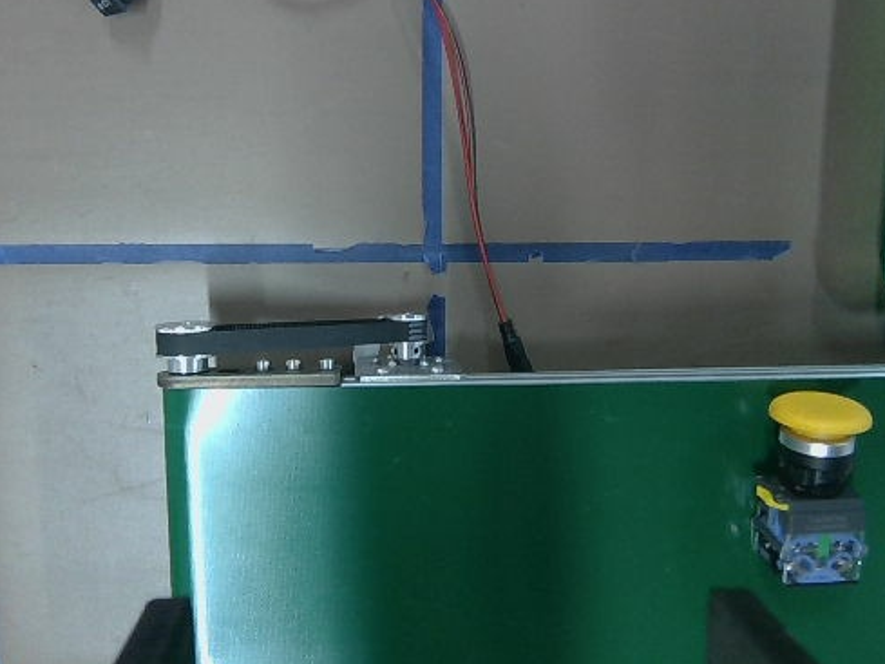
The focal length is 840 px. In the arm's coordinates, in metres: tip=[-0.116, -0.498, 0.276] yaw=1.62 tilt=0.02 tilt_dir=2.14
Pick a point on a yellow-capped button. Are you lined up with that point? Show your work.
Yellow-capped button: at (826, 417)
Going straight down, the gripper lands at: (399, 394)
Offset right in the picture ≈ 0.180 m
Offset up in the picture ≈ -0.009 m
Picture right, in the arm's axes = (cos(yaw), sin(yaw)) = (cos(1.62), sin(1.62)) = (-0.049, 0.999)
Picture up, in the arm's axes = (-sin(yaw), cos(yaw)) = (-0.999, -0.049)
Move = offset right * picture right + offset up * picture up = 0.180 * (-0.049, 0.999) + (-0.009) * (-0.999, -0.049) = (0.000, 0.180) m
Goal = tip + move = (-0.116, -0.498) + (0.000, 0.180) = (-0.116, -0.318) m
Distance to move = sqrt(0.000^2 + 0.180^2) = 0.180 m
Lined up (within 0.02 m)? 0.180 >= 0.02, so no
